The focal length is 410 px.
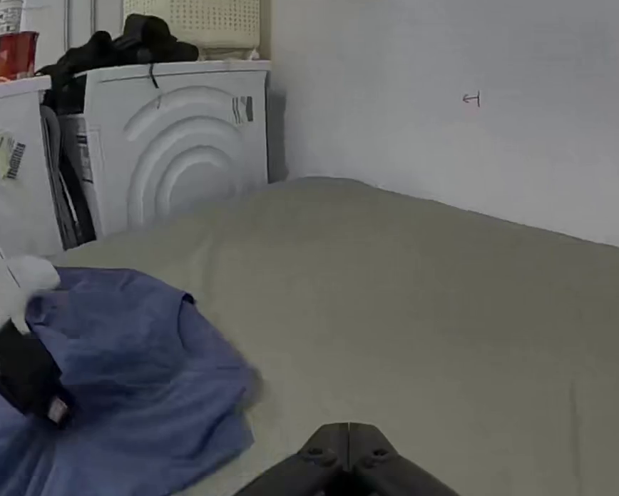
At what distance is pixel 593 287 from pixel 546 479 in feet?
1.310

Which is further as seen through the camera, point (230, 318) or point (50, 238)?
point (50, 238)

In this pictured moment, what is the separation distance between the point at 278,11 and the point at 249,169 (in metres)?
0.548

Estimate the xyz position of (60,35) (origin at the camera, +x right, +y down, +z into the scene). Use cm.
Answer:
(-104.0, -85.6, 132.5)

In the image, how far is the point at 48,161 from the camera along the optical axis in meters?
0.745

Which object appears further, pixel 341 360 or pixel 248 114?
pixel 248 114

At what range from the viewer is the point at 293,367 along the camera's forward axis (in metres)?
0.398

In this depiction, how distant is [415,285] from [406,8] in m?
0.778

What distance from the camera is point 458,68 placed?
0.886m

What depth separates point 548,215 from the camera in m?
0.843

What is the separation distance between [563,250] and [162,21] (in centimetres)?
103.6

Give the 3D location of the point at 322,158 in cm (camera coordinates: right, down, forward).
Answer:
(3.9, -28.2, 126.0)

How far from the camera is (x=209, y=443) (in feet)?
1.004

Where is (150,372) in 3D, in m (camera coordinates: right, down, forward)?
(-0.167, 0.127, 0.389)

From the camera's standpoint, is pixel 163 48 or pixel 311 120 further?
pixel 311 120

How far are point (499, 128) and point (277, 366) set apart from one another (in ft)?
2.573

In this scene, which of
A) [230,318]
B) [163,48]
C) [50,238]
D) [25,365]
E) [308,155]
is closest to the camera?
[25,365]

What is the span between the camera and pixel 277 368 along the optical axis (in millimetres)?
397

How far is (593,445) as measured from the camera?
0.867ft

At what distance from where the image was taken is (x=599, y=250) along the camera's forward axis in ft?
2.181

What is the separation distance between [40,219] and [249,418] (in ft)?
2.263

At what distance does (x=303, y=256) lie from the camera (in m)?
0.650

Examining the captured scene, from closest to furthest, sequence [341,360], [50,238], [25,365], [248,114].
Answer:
1. [25,365]
2. [341,360]
3. [50,238]
4. [248,114]
